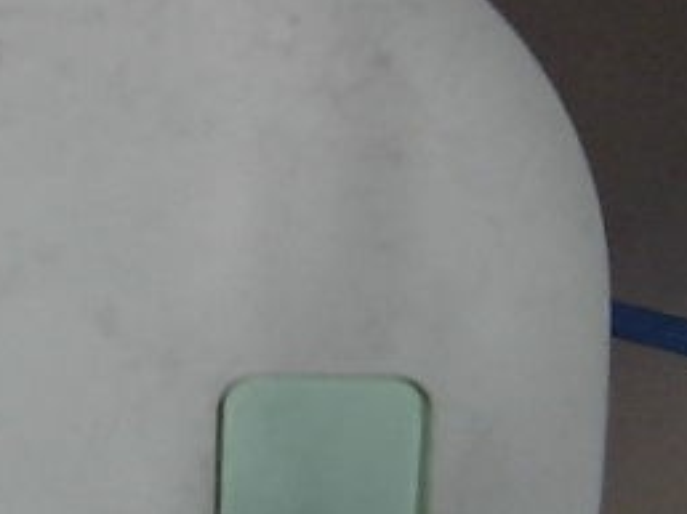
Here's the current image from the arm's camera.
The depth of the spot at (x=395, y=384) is 16.0 centimeters.
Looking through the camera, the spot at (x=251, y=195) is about 15.5 centimeters away.
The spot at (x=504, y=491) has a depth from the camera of 16.7 centimeters.
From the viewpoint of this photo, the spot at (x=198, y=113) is 15.2 centimeters away.
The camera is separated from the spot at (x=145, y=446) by 15.8 centimeters.
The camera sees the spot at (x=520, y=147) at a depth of 16.2 centimeters.
